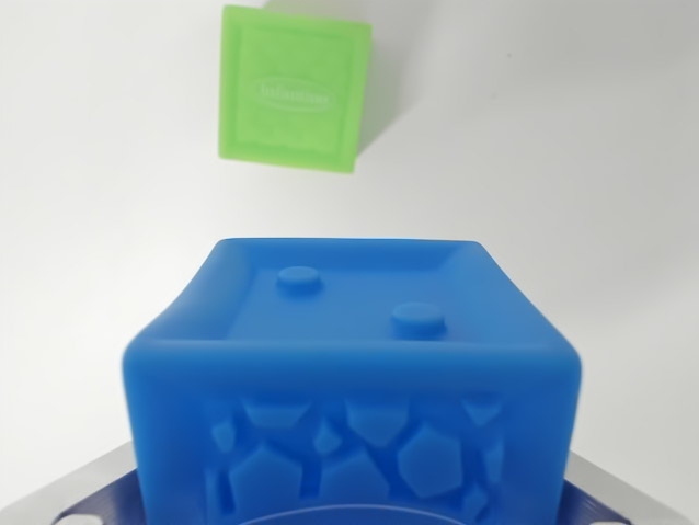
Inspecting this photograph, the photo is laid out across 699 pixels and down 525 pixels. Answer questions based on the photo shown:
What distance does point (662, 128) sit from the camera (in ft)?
0.847

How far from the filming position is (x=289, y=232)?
276 mm

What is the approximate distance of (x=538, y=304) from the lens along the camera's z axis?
0.285 metres

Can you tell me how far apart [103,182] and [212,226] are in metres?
0.055

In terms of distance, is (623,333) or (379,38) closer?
(379,38)

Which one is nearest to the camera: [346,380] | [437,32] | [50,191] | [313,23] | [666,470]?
[346,380]

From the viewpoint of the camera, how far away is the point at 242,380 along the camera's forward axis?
7.0 cm

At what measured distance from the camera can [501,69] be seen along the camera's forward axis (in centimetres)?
25.2

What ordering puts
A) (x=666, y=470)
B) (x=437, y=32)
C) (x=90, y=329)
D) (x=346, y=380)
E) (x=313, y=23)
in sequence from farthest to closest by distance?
(x=666, y=470) → (x=90, y=329) → (x=437, y=32) → (x=313, y=23) → (x=346, y=380)

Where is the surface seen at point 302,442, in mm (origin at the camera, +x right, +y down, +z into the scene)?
(-6, 23, 72)

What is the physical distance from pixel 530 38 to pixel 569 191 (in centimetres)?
7.3

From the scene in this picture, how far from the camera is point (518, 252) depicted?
0.278 metres

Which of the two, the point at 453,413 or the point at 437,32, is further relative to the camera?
the point at 437,32

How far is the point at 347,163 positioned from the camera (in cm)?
21.8

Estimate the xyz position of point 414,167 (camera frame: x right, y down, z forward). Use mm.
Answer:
(31, -46, 266)

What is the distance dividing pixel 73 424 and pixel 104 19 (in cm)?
21.2

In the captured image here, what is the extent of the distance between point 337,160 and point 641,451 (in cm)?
24.3

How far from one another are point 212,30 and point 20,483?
0.275m

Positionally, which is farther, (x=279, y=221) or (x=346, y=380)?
(x=279, y=221)

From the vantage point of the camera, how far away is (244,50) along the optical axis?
0.661ft

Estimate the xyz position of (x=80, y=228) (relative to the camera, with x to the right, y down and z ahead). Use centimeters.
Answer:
(-13.3, -1.7, 27.8)

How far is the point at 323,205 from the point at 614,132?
0.141 metres

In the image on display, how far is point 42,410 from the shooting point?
1.015 feet
